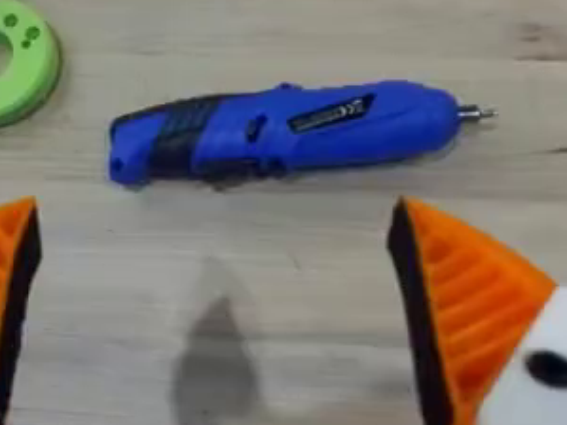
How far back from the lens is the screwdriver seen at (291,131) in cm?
39.1cm
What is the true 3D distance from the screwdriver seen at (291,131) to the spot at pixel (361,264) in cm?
9.0cm
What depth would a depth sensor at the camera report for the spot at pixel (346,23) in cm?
45.7cm
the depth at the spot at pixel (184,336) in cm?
40.6cm
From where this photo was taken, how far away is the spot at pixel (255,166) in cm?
40.4cm
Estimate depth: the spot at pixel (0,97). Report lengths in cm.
42.2cm
